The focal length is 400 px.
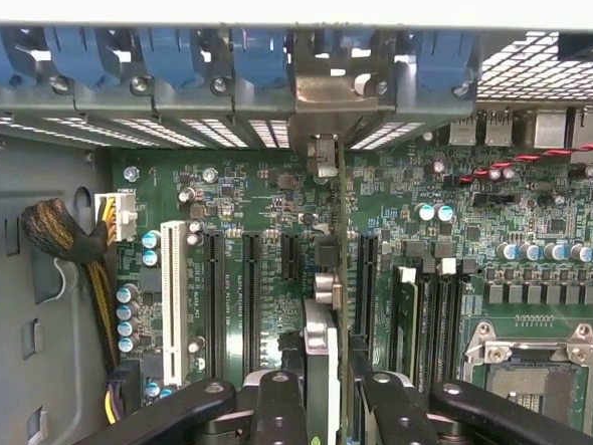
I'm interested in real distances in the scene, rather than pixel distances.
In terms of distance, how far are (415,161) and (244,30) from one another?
146 mm

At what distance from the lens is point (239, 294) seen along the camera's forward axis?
21.4cm

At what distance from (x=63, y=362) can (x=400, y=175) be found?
0.615 ft

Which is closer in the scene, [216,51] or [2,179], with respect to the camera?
[216,51]

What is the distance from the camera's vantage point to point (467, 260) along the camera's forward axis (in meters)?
0.202

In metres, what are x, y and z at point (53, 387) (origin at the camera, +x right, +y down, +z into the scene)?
(-0.107, 0.073, 0.172)

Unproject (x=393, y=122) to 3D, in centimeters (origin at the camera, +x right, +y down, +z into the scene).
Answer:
(2.8, -2.9, 11.4)

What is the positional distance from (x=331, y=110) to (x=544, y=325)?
0.192 meters

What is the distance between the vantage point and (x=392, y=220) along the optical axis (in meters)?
0.212

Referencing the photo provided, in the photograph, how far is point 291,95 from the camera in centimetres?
10.1

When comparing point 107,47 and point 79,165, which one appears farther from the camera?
point 79,165

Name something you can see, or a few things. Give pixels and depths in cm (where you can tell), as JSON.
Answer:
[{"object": "green motherboard", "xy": [459, 212], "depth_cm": 21.1}, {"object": "gpu", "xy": [324, 373]}]

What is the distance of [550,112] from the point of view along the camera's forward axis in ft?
0.591

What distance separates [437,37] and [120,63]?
7.4cm

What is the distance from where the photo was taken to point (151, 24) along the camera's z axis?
61mm

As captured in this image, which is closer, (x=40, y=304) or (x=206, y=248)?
(x=40, y=304)

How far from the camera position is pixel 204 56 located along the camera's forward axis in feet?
0.310

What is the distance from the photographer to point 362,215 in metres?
0.211
